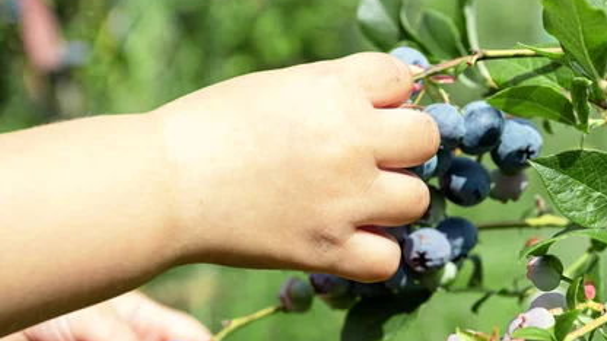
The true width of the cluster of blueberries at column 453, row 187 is 2.2 inches.
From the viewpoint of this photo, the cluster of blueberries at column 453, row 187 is 17.6 inches away.
